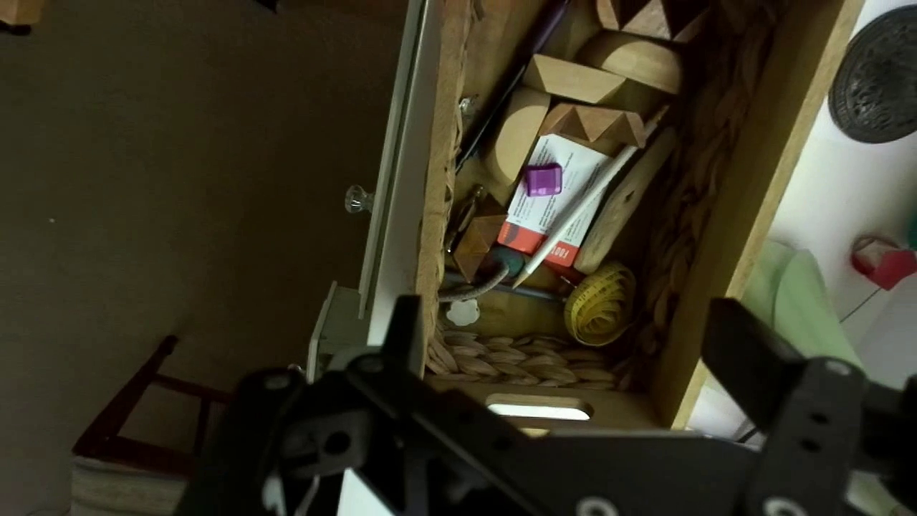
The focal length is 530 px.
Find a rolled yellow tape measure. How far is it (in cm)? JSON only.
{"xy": [597, 308], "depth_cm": 42.0}
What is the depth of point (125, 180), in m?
1.31
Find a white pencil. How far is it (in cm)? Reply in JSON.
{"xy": [573, 216], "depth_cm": 39.8}
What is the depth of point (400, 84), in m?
0.49
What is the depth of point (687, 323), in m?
0.35
